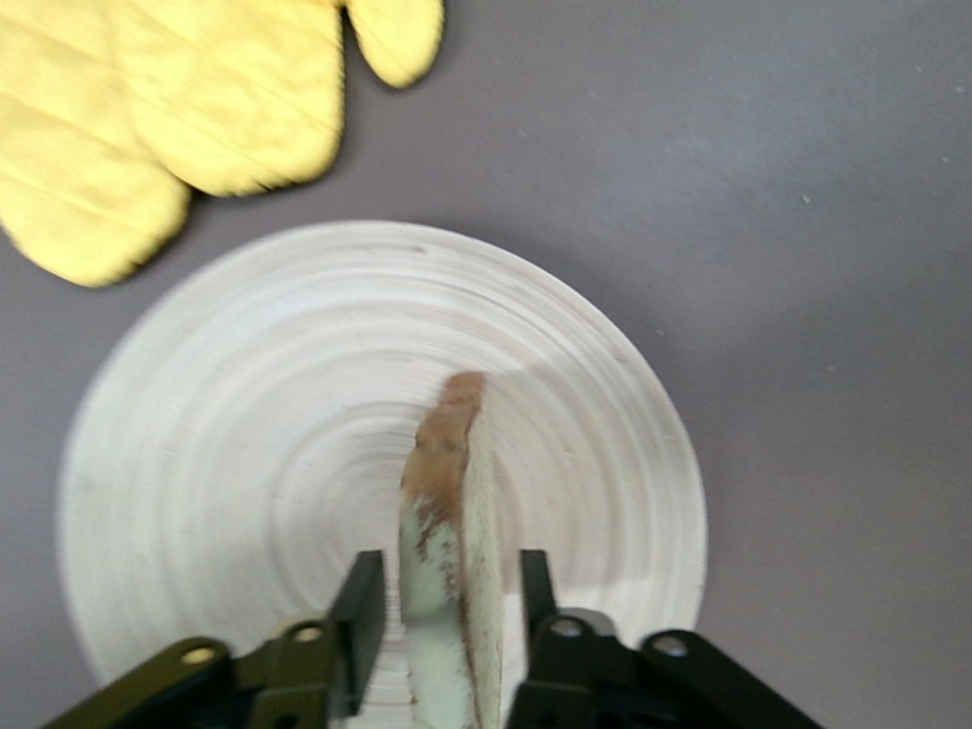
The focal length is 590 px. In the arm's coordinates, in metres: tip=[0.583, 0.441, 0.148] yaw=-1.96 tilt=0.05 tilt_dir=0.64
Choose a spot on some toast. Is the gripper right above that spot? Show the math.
Toast: at (444, 549)
Going straight down, the gripper lands at: (451, 580)
Error right in the picture ≈ 0.000 m
Error up in the picture ≈ 0.017 m
Picture right, in the arm's axes = (cos(yaw), sin(yaw)) = (cos(-1.96), sin(-1.96)) = (-0.379, -0.925)
Picture up, in the arm's axes = (-sin(yaw), cos(yaw)) = (0.925, -0.379)
Move = error right × picture right + error up × picture up = 0.000 × (-0.379, -0.925) + 0.017 × (0.925, -0.379) = (0.016, -0.006) m
New position = tip + move = (0.583, 0.441) + (0.016, -0.006) = (0.599, 0.435) m
Length of the move = √(0.016² + (-0.006)²) = 0.017 m
Lined up (within 0.02 m)? 0.017 < 0.02, so yes
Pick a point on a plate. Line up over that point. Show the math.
Plate: at (230, 457)
Going straight down, the gripper lands at: (451, 580)
Error right in the picture ≈ -0.124 m
Error up in the picture ≈ 0.003 m
Picture right, in the arm's axes = (cos(yaw), sin(yaw)) = (cos(-1.96), sin(-1.96)) = (-0.379, -0.925)
Picture up, in the arm's axes = (-sin(yaw), cos(yaw)) = (0.925, -0.379)
Move = error right × picture right + error up × picture up = -0.124 × (-0.379, -0.925) + 0.003 × (0.925, -0.379) = (0.050, 0.114) m
New position = tip + move = (0.583, 0.441) + (0.050, 0.114) = (0.633, 0.555) m
Length of the move = √(0.050² + 0.114²) = 0.124 m
Lined up before moving (within 0.02 m)? 0.124 ≥ 0.02, so no
